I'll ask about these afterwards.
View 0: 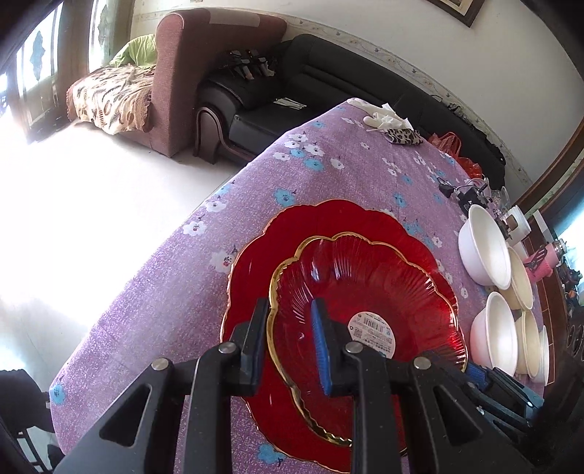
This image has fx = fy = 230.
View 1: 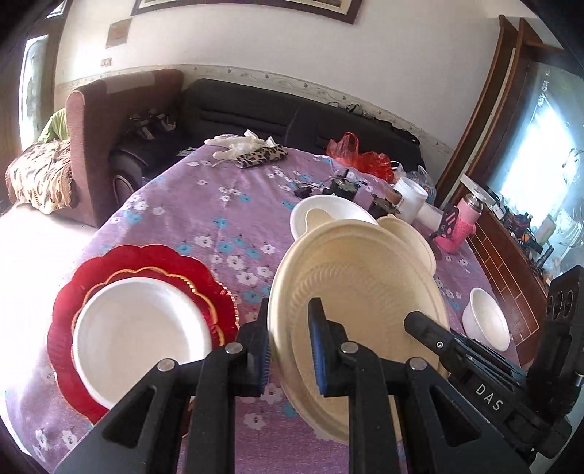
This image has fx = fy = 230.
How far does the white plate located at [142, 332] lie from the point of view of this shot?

~0.177 m

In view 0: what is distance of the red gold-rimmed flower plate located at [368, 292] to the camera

~0.168 m

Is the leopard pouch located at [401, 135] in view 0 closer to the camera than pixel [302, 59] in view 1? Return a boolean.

true

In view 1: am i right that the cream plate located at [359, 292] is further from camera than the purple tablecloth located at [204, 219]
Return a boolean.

false

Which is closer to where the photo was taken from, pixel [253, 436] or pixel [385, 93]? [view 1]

pixel [253, 436]

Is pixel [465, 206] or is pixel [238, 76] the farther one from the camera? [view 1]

pixel [238, 76]

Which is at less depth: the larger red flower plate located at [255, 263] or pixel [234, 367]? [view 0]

pixel [234, 367]

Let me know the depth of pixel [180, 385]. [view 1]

~0.061 m

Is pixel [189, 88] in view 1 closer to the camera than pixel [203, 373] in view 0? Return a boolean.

false

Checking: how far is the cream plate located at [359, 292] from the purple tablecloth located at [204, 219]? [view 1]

~0.269 m

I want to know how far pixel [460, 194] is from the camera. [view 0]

~0.392 m

